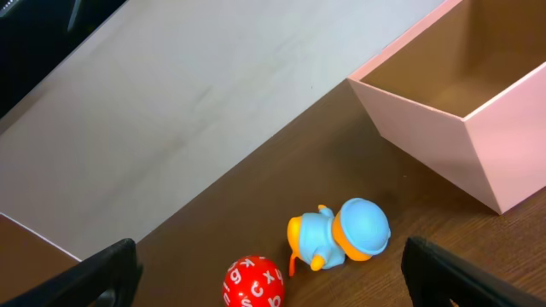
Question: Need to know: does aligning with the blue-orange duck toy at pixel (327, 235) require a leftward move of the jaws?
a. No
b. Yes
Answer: a. No

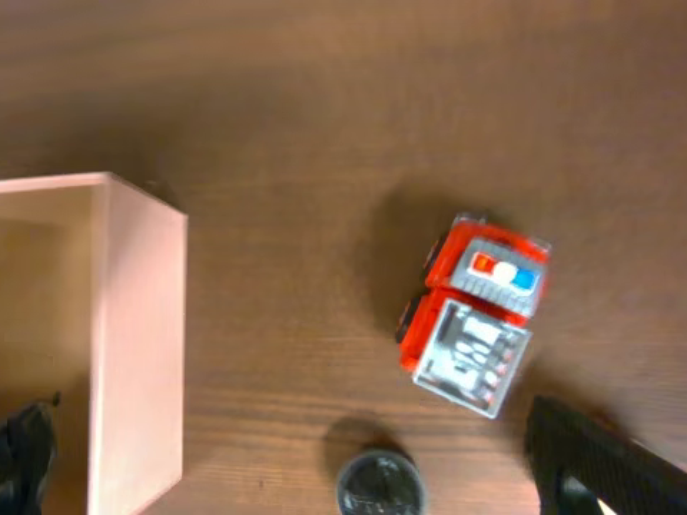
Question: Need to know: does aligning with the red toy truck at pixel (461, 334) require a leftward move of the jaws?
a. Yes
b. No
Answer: b. No

